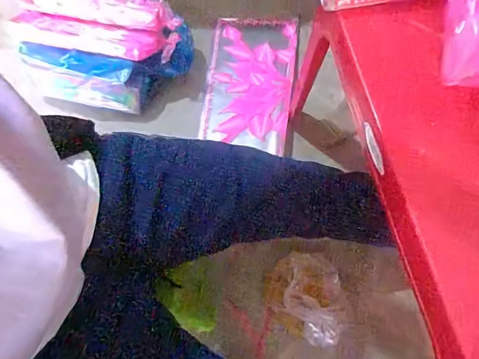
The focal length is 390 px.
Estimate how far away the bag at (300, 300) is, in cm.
79.5
